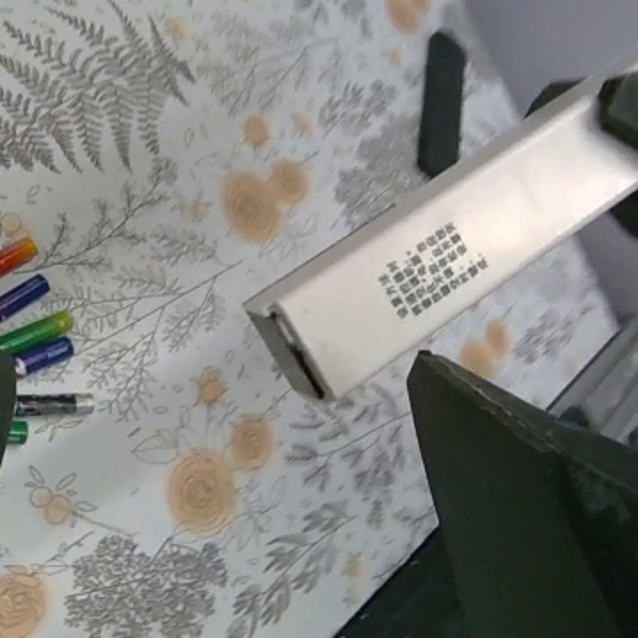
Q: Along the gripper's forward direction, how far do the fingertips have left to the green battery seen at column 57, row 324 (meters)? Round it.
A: 0.11 m
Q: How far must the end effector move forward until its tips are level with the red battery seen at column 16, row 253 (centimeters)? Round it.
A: 14 cm
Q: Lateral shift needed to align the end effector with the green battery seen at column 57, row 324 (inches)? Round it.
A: Left by 3 in
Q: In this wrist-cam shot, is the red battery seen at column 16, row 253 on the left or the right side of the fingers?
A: Left
